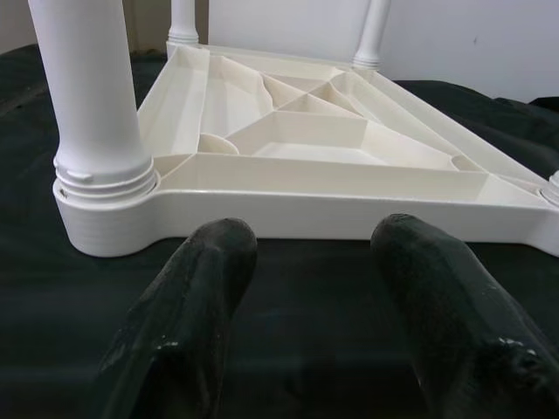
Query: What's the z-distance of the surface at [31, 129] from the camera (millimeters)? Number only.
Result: 317
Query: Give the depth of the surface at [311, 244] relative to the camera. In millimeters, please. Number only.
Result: 229
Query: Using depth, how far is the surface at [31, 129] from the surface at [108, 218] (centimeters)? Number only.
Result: 20.9
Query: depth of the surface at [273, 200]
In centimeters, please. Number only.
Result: 21.7
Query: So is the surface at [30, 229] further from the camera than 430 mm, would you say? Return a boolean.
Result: False
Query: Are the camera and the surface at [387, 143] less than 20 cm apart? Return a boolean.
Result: False
